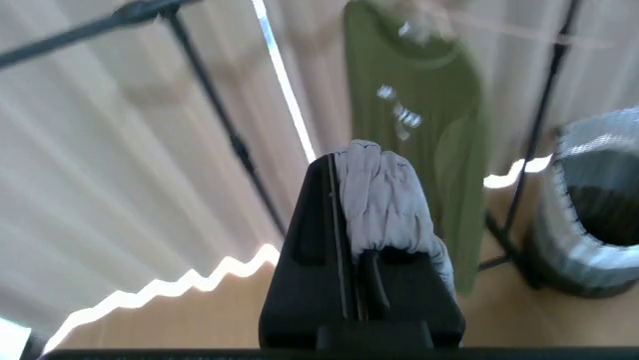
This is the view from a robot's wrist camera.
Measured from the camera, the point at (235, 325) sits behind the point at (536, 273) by 18.0 cm.
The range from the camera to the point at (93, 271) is 121.5 cm.
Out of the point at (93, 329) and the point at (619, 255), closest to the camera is the point at (619, 255).
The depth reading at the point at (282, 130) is 94.5 cm.
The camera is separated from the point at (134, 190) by 98.3 cm.
